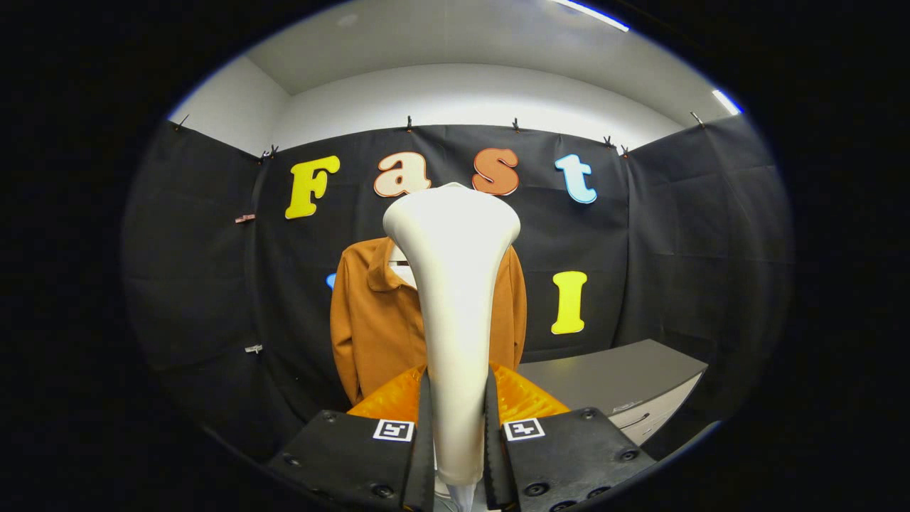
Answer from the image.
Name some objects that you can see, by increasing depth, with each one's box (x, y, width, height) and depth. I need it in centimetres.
1. brown jacket: [330, 237, 197, 168], 44.2 cm
2. yellow letter: [286, 156, 54, 63], 79.0 cm
3. orange letter: [374, 151, 58, 46], 84.3 cm
4. orange letter: [472, 148, 47, 48], 86.6 cm
5. blue letter: [555, 154, 42, 49], 87.5 cm
6. yellow letter: [551, 271, 36, 63], 89.3 cm

